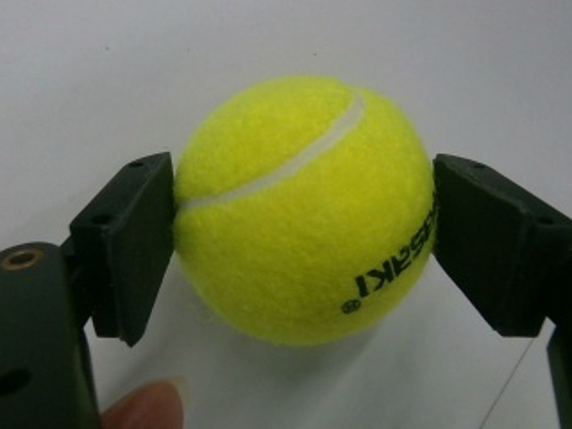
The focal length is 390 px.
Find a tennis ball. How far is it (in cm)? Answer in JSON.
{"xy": [304, 188], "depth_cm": 6.9}
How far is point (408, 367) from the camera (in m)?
0.121
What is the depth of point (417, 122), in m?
0.162
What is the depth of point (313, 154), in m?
0.070
